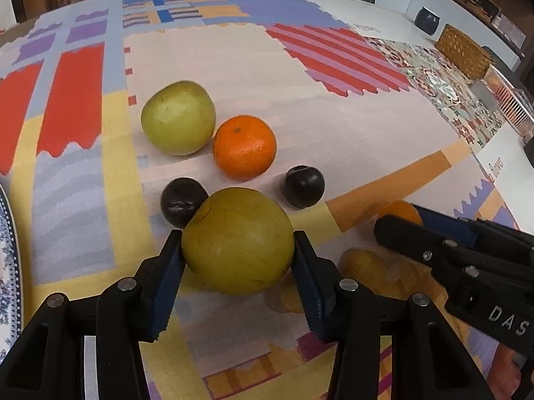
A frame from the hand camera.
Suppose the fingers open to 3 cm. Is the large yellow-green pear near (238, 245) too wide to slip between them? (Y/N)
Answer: Y
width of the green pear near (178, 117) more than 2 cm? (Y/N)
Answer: Y
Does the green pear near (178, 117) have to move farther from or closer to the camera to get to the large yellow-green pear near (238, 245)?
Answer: closer
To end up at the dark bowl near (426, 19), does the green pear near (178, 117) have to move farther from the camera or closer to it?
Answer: farther
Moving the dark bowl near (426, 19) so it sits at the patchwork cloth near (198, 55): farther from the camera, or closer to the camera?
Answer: closer
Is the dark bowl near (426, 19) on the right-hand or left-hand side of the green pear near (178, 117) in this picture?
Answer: right
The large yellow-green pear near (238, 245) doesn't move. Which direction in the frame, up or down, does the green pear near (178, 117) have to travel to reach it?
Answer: down
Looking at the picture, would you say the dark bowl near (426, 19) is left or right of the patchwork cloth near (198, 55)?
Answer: right
